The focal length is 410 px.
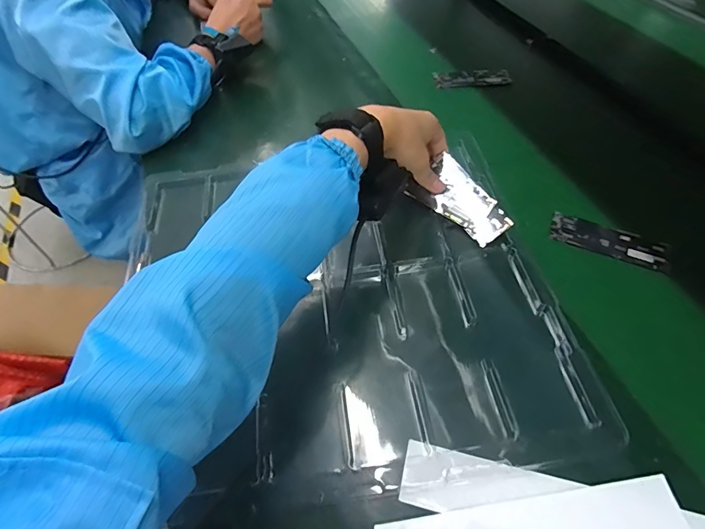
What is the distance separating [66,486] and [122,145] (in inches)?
20.82

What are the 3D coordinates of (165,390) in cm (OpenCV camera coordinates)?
(-9.6, 6.5, 21.1)

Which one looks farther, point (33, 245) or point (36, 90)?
point (33, 245)

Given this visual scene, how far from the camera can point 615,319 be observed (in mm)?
412

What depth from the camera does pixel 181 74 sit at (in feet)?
1.976

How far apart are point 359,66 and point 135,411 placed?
2.092 feet

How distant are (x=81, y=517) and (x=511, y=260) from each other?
0.400 m

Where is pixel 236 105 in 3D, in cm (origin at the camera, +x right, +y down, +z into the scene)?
(-19.9, -27.3, 69.9)

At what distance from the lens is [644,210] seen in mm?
993

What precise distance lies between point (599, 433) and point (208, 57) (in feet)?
2.386

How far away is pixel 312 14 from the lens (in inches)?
33.05

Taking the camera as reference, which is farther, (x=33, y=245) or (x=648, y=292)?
(x=33, y=245)

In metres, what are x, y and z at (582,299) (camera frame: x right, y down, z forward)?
(0.241, 0.037, 0.428)

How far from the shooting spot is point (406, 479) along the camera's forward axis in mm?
319

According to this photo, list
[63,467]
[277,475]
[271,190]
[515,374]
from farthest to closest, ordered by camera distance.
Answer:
[515,374], [277,475], [271,190], [63,467]

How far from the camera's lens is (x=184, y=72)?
23.90 inches

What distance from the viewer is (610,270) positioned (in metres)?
0.439

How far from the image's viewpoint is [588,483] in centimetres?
31.0

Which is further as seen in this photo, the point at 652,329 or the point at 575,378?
the point at 652,329

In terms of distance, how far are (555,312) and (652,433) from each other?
11.8cm

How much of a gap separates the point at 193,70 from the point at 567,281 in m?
0.582

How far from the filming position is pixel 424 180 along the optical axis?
1.537ft

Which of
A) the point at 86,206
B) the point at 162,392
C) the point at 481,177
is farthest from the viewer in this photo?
the point at 86,206
